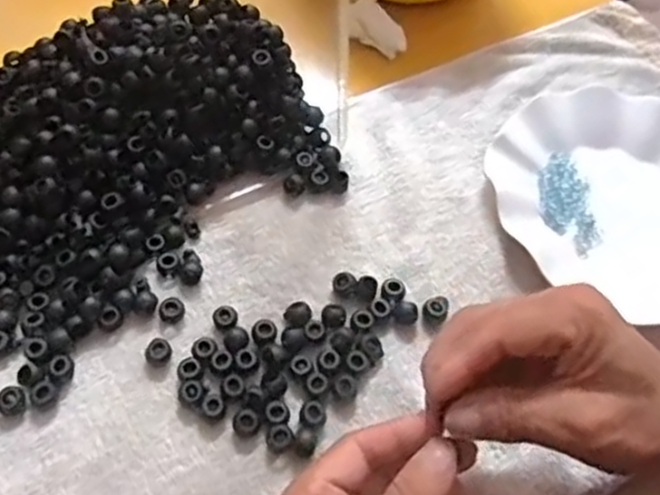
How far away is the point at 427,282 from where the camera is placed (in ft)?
1.563

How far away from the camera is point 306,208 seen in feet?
1.627

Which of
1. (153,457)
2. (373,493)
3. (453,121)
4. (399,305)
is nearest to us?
(373,493)

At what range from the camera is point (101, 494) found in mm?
397

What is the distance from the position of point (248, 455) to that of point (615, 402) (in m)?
0.197

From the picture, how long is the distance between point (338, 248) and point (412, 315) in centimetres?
6.7

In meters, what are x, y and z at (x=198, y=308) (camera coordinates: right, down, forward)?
(-0.083, 0.037, 0.452)

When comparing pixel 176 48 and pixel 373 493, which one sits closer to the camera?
pixel 373 493

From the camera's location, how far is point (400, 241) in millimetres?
489

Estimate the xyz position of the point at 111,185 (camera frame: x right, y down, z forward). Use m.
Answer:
(-0.139, -0.040, 0.446)

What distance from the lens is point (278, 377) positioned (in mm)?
431

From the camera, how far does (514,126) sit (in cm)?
51.2

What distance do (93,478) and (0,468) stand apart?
0.169 ft

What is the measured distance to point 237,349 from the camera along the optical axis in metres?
0.433

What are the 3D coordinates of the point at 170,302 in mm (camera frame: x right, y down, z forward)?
(-99, 33, 442)

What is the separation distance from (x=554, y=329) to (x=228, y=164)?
24.4cm

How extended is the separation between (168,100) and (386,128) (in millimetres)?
165

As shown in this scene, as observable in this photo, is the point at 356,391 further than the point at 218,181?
No

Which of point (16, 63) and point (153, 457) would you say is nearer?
point (153, 457)

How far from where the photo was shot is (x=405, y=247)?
488 mm

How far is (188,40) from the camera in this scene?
18.57 inches

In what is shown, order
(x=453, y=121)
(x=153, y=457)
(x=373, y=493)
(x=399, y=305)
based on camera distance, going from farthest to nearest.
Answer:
1. (x=453, y=121)
2. (x=399, y=305)
3. (x=153, y=457)
4. (x=373, y=493)

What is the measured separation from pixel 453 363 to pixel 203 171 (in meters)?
0.217
